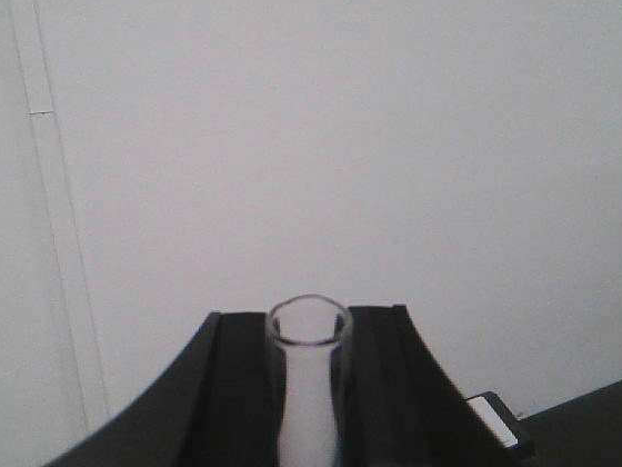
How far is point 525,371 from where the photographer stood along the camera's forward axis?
0.939m

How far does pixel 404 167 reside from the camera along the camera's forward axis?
82.1 cm

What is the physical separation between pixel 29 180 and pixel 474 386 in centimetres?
71.4

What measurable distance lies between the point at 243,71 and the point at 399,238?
1.089ft

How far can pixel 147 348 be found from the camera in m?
0.691

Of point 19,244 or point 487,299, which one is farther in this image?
point 487,299

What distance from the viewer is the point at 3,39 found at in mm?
604

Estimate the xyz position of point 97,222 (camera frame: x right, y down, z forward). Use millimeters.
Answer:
(-257, -13, 657)

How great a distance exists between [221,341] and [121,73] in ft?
2.039

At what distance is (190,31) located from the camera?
2.241 ft

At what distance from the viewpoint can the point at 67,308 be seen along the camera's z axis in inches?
25.56

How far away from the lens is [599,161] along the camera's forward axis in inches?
38.37

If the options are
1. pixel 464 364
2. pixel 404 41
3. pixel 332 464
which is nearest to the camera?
pixel 332 464

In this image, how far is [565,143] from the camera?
0.942 m

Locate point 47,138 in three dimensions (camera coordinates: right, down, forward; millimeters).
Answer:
(-304, -110, 628)

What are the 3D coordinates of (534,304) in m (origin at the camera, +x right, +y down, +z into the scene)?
(0.376, 0.118, 0.937)

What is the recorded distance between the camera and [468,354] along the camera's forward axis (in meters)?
0.888

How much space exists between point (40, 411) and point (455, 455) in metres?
0.687

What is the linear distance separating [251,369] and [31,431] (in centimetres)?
66.3

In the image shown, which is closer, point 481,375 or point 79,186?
point 79,186

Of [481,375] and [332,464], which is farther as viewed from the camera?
[481,375]

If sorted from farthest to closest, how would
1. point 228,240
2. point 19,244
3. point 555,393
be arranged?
1. point 555,393
2. point 228,240
3. point 19,244

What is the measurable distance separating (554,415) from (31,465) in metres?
0.789
